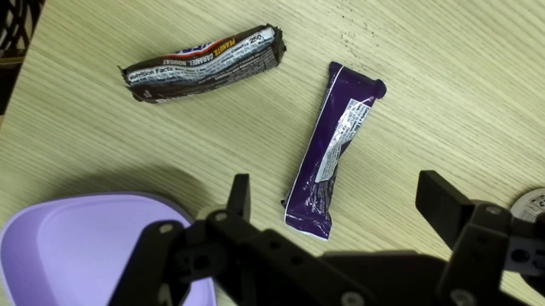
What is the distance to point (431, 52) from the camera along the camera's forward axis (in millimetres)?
248

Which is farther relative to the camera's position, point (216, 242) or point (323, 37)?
point (323, 37)

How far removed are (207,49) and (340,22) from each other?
0.344 feet

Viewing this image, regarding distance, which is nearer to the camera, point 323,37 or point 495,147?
point 323,37

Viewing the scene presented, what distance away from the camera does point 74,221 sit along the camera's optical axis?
0.292 meters

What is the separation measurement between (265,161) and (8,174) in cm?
23.1

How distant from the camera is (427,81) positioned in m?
0.254

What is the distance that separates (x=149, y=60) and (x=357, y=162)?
18.8cm

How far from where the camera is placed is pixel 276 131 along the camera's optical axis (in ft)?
0.876

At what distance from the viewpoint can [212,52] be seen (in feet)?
0.771

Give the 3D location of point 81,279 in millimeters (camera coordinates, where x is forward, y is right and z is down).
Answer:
(310, -193, 130)

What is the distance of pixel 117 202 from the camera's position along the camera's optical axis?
28.3cm

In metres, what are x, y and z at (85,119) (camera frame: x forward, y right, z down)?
(0.265, -0.162, -0.026)

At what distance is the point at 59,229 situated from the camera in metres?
0.294

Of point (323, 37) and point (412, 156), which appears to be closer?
point (323, 37)

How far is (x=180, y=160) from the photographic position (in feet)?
0.902

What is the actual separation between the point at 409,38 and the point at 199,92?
0.170 m

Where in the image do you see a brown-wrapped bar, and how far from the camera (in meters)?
(204, 64), 0.235 meters

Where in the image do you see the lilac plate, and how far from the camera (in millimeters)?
(85,242), 298 millimeters
